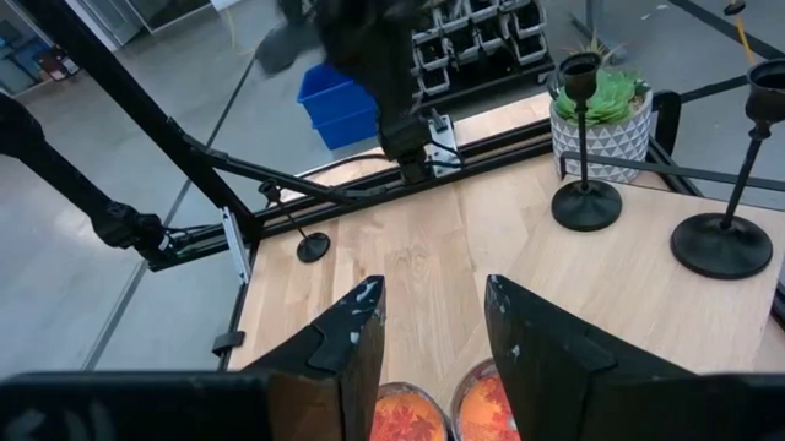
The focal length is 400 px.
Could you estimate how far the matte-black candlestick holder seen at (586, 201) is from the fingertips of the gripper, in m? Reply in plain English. Straight-line range from the fingertips to the matte-black candlestick holder seen at (586, 201): 0.361 m.
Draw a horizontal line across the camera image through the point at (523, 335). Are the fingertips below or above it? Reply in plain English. In the camera image, the fingertips are above the point at (523, 335).
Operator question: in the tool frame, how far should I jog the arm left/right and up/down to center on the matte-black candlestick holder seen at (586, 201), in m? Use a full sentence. The alignment correction needed for the matte-black candlestick holder seen at (586, 201) in the gripper's own frame is 0.190 m to the right and 0.067 m down.
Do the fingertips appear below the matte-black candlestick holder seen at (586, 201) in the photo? Yes.
